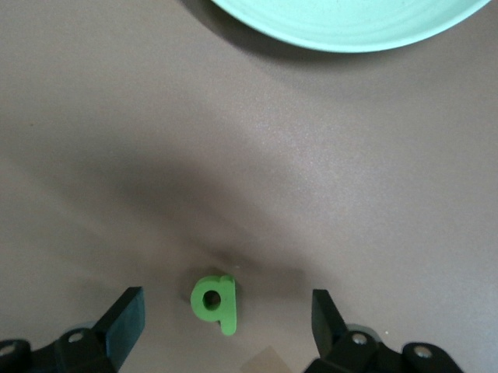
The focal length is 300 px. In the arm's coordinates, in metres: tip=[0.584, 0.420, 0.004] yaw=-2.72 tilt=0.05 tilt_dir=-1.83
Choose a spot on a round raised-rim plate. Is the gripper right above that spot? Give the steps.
Round raised-rim plate: pixel (348, 26)
Spot straight below the gripper: (231, 294)
Error right in the image ≈ 0.063 m
Error up in the image ≈ 0.143 m
Image right, in the arm's axes = (cos(yaw), sin(yaw)) = (cos(-2.72), sin(-2.72)) = (-0.912, -0.409)
Image up, in the arm's axes = (-sin(yaw), cos(yaw)) = (0.409, -0.912)
Move = error right × image right + error up × image up = 0.063 × (-0.912, -0.409) + 0.143 × (0.409, -0.912) = (0.001, -0.156) m
Target = tip + move = (0.584, 0.420) + (0.001, -0.156) = (0.585, 0.264) m
Length of the move = √(0.001² + (-0.156)²) = 0.156 m
Lined up (within 0.02 m)? 0.156 ≥ 0.02, so no
